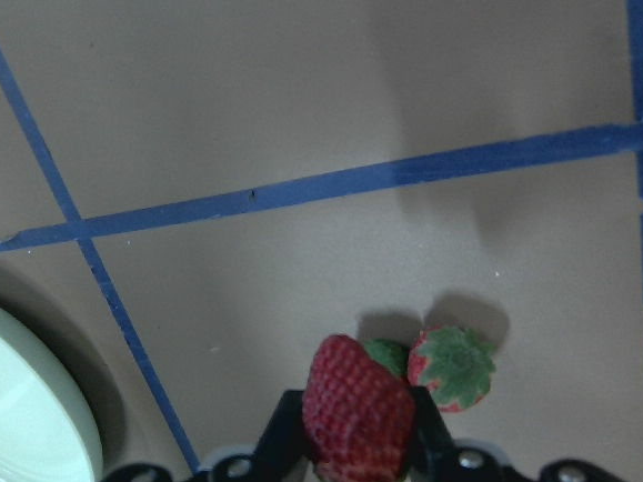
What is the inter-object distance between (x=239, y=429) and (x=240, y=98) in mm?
177

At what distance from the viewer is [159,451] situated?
30.9 cm

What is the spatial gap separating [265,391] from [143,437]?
0.10 meters

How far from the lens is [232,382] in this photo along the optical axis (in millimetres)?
261

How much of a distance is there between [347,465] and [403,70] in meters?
0.12

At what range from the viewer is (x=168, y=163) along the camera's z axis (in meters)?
0.21

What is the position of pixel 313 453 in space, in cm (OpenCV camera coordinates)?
(-0.2, 5.3, 12.9)

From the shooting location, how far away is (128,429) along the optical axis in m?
0.31

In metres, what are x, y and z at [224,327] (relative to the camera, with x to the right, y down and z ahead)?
(-0.046, 0.041, 0.245)

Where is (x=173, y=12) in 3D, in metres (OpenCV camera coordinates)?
(-0.053, -0.082, 0.182)

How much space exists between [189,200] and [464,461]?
0.497 feet

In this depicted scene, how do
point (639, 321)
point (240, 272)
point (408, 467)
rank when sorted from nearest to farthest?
point (408, 467) → point (639, 321) → point (240, 272)

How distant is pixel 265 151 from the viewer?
0.20 metres

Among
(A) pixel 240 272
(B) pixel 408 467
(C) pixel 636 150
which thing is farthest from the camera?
(A) pixel 240 272

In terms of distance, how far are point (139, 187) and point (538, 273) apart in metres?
0.17

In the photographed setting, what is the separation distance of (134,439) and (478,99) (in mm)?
275

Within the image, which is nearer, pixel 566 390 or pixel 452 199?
pixel 452 199

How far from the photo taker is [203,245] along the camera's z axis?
0.23 meters

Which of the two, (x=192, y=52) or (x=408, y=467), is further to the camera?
(x=192, y=52)

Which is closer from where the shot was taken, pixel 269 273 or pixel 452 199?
pixel 452 199

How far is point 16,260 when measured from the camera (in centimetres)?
27.4

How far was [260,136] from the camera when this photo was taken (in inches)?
7.62

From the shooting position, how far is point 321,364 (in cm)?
14.3
